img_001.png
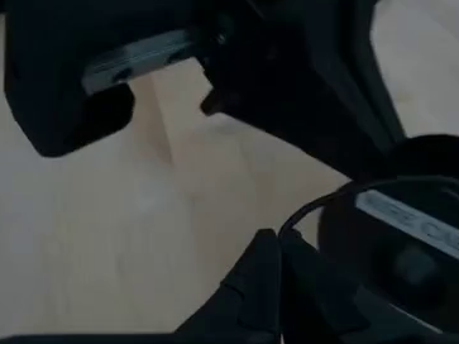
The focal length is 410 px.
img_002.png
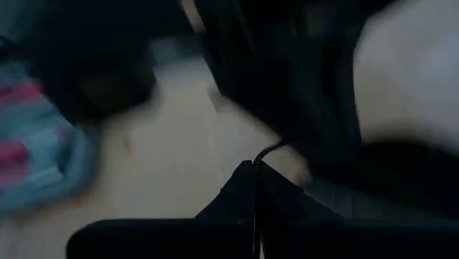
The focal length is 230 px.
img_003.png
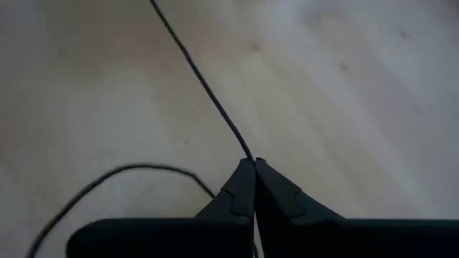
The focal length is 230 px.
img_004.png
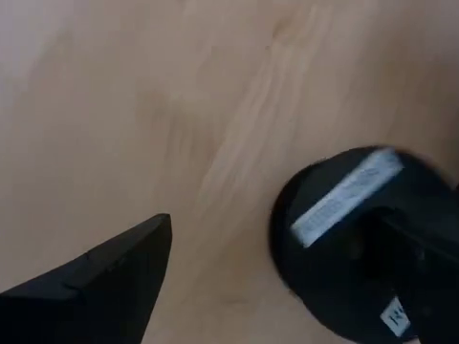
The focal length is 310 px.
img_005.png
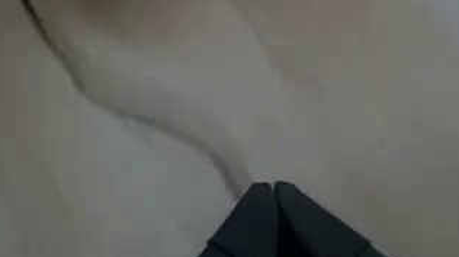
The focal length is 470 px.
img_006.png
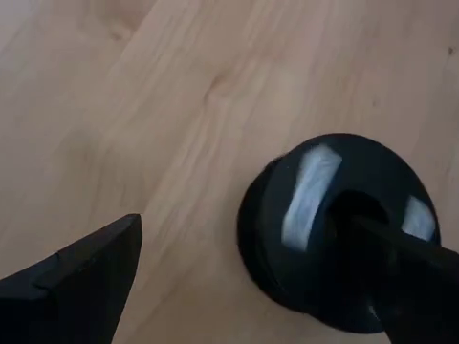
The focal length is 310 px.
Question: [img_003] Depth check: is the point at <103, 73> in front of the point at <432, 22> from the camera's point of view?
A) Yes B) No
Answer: A) Yes

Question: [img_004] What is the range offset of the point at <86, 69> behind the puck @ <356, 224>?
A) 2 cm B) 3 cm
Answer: B) 3 cm

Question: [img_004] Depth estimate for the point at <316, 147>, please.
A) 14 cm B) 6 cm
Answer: A) 14 cm

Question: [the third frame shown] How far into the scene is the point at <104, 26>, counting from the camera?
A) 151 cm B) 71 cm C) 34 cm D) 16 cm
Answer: D) 16 cm

